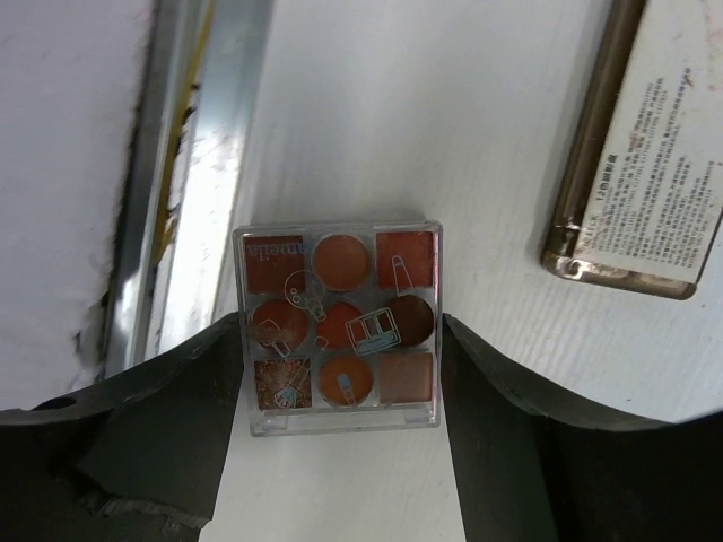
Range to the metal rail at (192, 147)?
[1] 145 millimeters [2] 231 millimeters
[1] 145 millimeters
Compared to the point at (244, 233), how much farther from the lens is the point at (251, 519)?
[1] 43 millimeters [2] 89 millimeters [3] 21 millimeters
[1] 43 millimeters
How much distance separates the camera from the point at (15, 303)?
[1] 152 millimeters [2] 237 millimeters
[1] 152 millimeters
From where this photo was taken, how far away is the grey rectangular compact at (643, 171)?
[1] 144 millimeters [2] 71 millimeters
[1] 144 millimeters
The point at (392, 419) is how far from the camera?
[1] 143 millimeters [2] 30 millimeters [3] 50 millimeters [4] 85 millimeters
[1] 143 millimeters
